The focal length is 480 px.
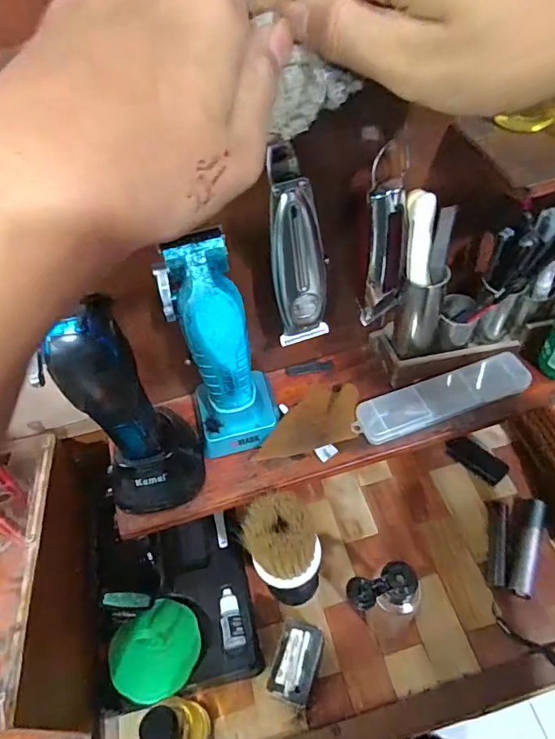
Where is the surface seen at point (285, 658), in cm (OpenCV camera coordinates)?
(0.6, 22.4, 37.0)

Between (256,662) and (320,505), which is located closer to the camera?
(256,662)

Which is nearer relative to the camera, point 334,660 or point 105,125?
point 105,125

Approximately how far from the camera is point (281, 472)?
40.4cm

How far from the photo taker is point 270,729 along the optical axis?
0.394m

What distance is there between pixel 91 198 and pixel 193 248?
20.3cm

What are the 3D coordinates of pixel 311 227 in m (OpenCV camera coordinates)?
(0.023, -0.096, 0.321)

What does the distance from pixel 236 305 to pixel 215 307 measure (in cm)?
1.5

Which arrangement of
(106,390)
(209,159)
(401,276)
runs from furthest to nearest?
(401,276) → (106,390) → (209,159)

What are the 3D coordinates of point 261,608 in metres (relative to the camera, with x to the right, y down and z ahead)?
(-0.015, 0.222, 0.444)

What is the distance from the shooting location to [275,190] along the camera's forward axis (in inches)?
11.67

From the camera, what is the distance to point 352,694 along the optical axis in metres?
0.402

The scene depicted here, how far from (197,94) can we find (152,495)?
32.3 centimetres

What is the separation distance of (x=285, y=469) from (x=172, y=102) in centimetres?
32.1

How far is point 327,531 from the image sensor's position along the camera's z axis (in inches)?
19.11

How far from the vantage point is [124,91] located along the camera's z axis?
118mm

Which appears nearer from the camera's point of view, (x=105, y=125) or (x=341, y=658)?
(x=105, y=125)

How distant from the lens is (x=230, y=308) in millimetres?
326

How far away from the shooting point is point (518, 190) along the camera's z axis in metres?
0.278

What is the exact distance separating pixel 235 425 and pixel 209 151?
0.297 metres

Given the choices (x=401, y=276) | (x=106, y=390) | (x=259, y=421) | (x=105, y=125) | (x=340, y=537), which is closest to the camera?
(x=105, y=125)

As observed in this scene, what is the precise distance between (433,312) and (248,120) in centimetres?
28.9

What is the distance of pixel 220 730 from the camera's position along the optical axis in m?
0.393
